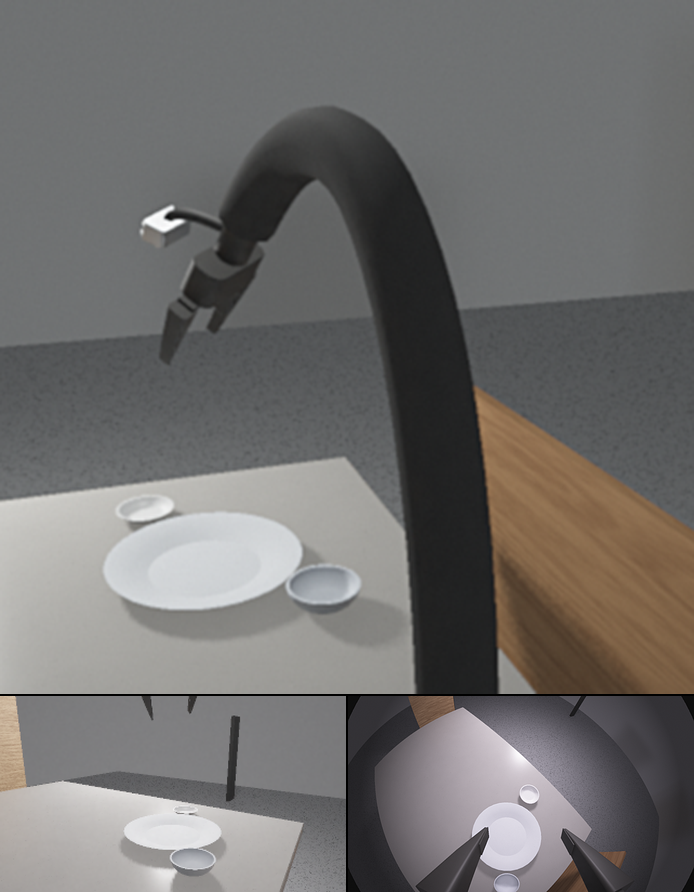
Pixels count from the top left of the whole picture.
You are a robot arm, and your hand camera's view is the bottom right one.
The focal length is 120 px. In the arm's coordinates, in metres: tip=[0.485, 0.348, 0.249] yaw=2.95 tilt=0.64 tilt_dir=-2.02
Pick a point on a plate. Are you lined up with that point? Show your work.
Plate: at (508, 836)
Going straight down, the gripper lands at: (504, 836)
Gap right in the image ≈ 0.016 m
Gap up in the image ≈ 0.003 m
Image right, in the arm's axes = (cos(yaw), sin(yaw)) = (cos(2.95), sin(2.95)) = (-0.982, 0.190)
Image up, in the arm's axes = (-sin(yaw), cos(yaw)) = (-0.190, -0.982)
Move = gap right × image right + gap up × image up = 0.016 × (-0.982, 0.190) + 0.003 × (-0.190, -0.982) = (-0.016, 0.000) m
Goal = tip + move = (0.485, 0.348) + (-0.016, 0.000) = (0.469, 0.348) m
Length of the move = √((-0.016)² + 0.000²) = 0.016 m
Lined up (within 0.02 m)? 0.016 < 0.02, so yes
